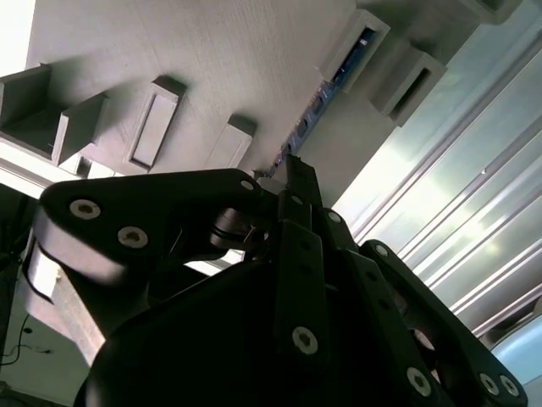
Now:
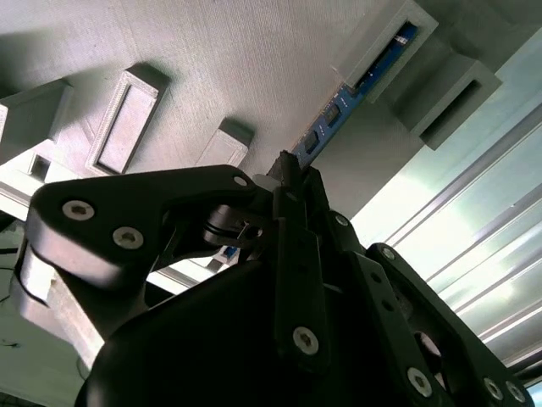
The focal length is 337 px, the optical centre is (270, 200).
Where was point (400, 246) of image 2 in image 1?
[389, 214]
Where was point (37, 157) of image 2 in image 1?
[81, 158]
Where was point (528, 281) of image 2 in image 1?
[505, 239]
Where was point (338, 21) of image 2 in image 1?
[316, 30]
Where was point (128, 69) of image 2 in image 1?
[153, 81]
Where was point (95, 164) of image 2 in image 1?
[130, 160]
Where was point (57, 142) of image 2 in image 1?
[98, 144]
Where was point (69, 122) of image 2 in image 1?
[108, 127]
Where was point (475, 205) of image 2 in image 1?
[449, 173]
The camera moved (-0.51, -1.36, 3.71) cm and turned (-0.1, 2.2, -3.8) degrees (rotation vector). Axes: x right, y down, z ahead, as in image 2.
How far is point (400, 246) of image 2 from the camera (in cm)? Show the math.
Match in image 1: (389, 214)
Lens distortion: small
Corrected for the turn = (389, 214) rotated by (0.1, -2.2, 3.8) degrees = (373, 221)
Disparity in x = 373 − 400 = -27 px
Pixels from centre = 373 − 270 = 103 px
Depth = (focal length × move right − pixels from centre × move ahead) ÷ disparity = (337 × (-0.51) − 103 × 3.71) ÷ (-27) = (-171.87 − 382.13) ÷ (-27) = -554 ÷ (-27) = 20.5 cm
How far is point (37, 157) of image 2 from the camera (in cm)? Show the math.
Match in image 1: (81, 158)
Lens distortion: small
Corrected for the turn = (81, 158) rotated by (0.1, -2.2, 3.8) degrees = (67, 143)
Disparity in x = 67 − 37 = 30 px
Pixels from centre = 67 − 270 = -203 px
Depth = (focal length × move right − pixels from centre × move ahead) ÷ disparity = (337 × (-0.51) − (-203) × 3.71) ÷ 30 = (-171.87 − (-753.13)) ÷ 30 = 581.26 ÷ 30 = 19.4 cm
